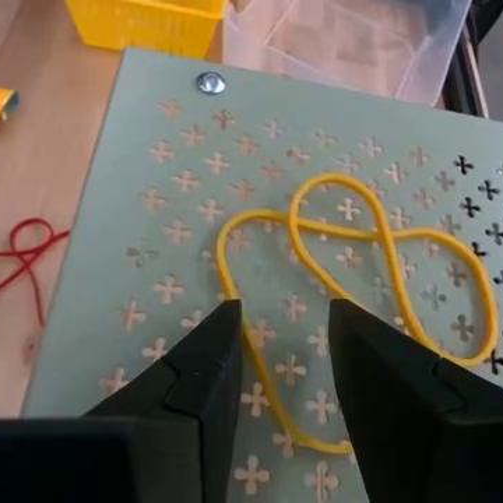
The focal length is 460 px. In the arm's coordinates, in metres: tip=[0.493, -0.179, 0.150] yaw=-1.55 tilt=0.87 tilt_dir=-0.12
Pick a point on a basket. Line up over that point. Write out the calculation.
Basket: at (168, 27)
Spot straight below the gripper: (292, 331)
Error right in the image ~ -0.052 m
Error up in the image ~ 0.245 m
Image right, in the arm's axes = (cos(yaw), sin(yaw)) = (cos(-1.55), sin(-1.55)) = (0.021, -1.000)
Image up, in the arm's axes = (-sin(yaw), cos(yaw)) = (1.000, 0.021)
Move = error right * image right + error up * image up = -0.052 * (0.021, -1.000) + 0.245 * (1.000, 0.021) = (0.244, 0.057) m
Target = tip + move = (0.493, -0.179) + (0.244, 0.057) = (0.737, -0.122) m
Length of the move = sqrt(0.244**2 + 0.057**2) = 0.251 m
Lined up before the move (within 0.02 m)? 0.251 >= 0.02, so no
